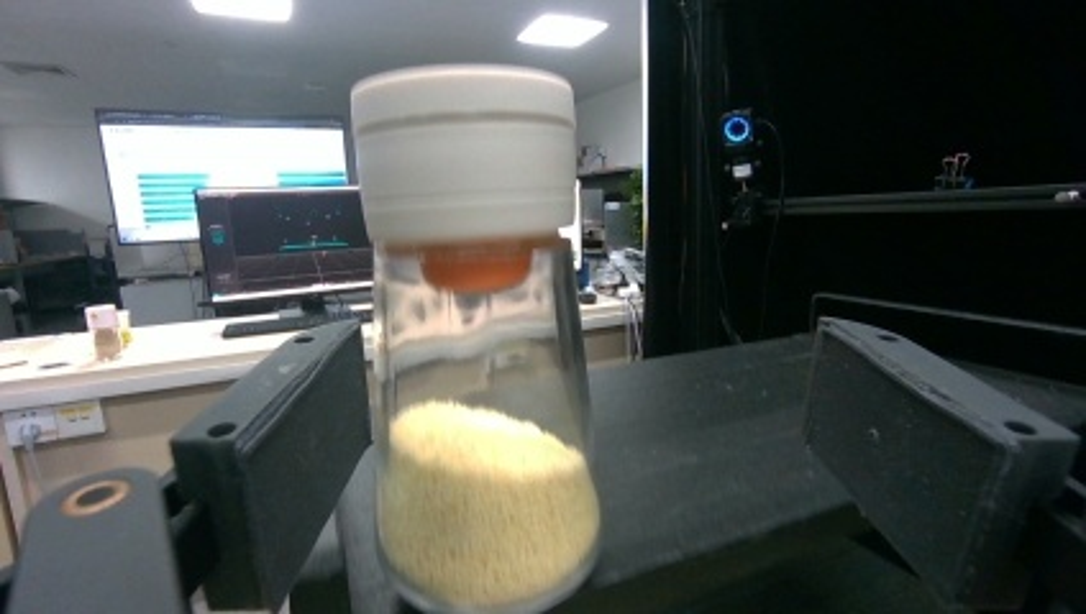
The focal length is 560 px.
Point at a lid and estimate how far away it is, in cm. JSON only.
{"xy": [464, 126], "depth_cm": 11.8}
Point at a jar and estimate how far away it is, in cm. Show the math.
Location: (487, 502)
Opposite edges: (374, 345), (581, 332)
Span in the image = √((581 - 374)² + (345 - 332)²) = 207 px
True span ≈ 5.3 cm
Distance from the camera = focal length · true span / span in the image = 560 · 5.3 / 207 = 14.3 cm
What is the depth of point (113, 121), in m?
3.25
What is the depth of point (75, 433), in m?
1.13
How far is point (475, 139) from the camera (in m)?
0.12
